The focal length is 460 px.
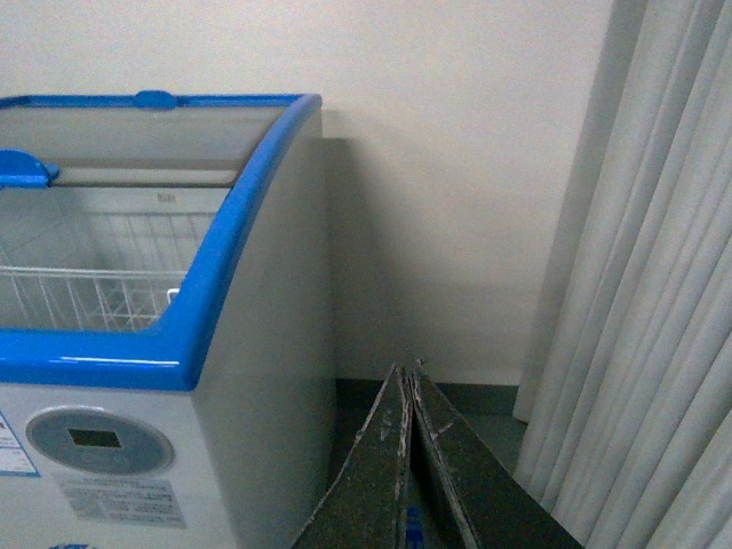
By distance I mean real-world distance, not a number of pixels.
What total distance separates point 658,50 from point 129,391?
633mm

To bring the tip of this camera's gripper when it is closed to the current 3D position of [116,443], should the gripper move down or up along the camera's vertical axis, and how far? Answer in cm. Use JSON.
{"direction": "down", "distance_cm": 9.2}

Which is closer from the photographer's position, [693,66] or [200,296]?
[200,296]

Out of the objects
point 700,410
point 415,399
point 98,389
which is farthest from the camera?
point 700,410

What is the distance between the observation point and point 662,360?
1.709ft

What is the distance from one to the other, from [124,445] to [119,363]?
3.07 inches

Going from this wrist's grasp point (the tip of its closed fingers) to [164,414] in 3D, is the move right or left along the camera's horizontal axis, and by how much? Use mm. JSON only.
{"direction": "left", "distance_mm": 141}

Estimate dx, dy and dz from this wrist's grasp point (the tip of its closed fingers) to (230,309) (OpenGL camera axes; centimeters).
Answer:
(-11.1, 0.0, -24.4)

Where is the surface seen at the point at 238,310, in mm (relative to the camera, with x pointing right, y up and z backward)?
(-103, -25, -365)

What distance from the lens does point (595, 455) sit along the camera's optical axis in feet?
2.217

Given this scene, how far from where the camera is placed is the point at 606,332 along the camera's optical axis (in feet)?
2.119

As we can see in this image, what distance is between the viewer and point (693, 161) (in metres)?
0.468

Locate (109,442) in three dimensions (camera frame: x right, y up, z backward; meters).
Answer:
(-0.181, -0.114, -0.318)

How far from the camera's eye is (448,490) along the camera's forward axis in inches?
2.64

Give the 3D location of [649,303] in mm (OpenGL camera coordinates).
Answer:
(344, -29, -550)

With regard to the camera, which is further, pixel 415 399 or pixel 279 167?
pixel 279 167

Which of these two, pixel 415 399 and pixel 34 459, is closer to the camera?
pixel 415 399

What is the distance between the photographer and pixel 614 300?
24.37 inches

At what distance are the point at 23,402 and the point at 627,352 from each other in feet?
2.112

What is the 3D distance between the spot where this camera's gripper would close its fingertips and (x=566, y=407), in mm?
777

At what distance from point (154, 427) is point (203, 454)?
38 mm

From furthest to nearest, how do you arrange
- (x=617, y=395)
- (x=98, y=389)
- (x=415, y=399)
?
(x=617, y=395) → (x=98, y=389) → (x=415, y=399)

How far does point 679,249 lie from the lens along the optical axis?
0.492m

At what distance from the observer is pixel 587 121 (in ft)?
2.307

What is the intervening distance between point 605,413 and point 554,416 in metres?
0.172

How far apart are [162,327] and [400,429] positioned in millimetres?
259

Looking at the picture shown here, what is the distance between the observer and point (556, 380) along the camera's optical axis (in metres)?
0.795
